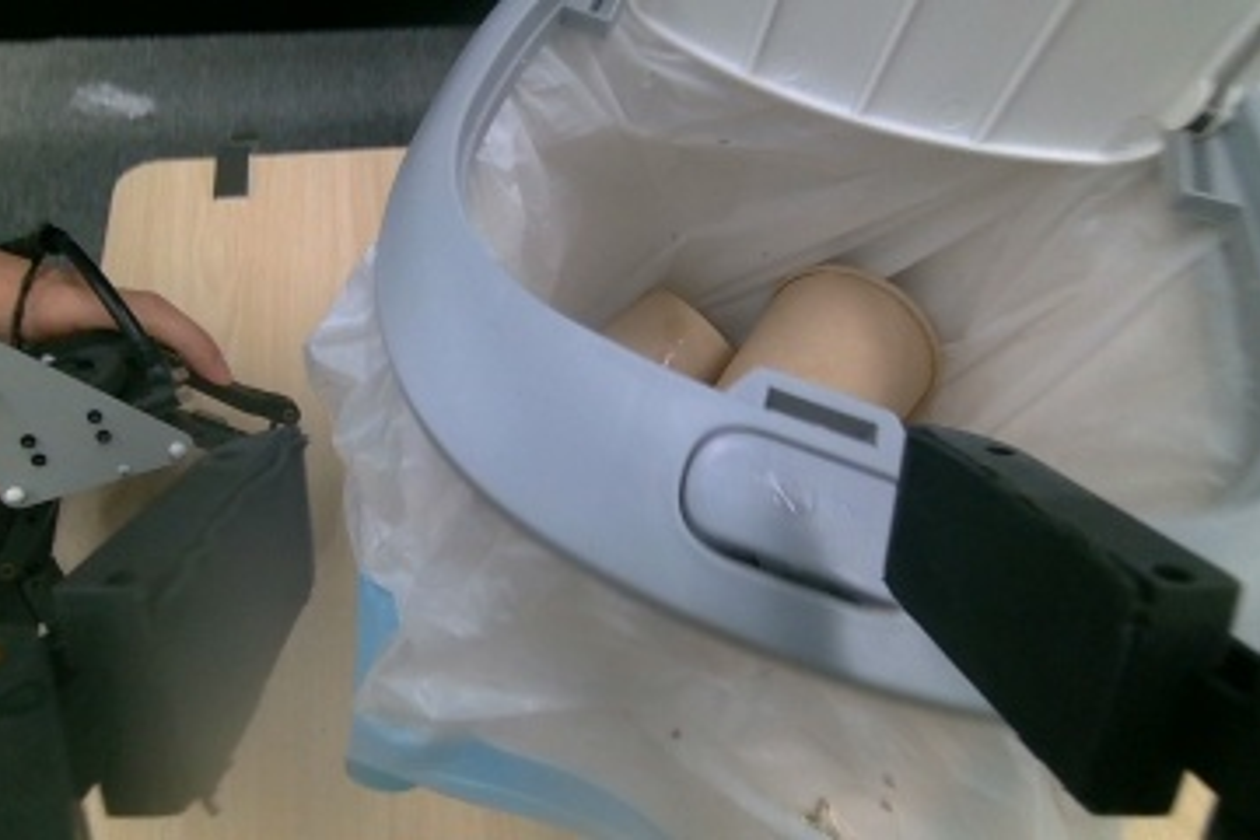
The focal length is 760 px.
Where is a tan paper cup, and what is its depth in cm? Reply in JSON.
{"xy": [841, 334], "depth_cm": 27.3}
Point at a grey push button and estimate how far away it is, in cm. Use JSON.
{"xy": [785, 505], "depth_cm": 12.0}
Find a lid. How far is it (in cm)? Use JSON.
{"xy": [1058, 78], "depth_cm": 19.2}
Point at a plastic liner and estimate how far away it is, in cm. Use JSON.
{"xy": [656, 180], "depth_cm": 26.1}
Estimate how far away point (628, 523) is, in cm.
12.0
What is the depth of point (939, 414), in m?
0.279
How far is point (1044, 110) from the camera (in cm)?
19.7
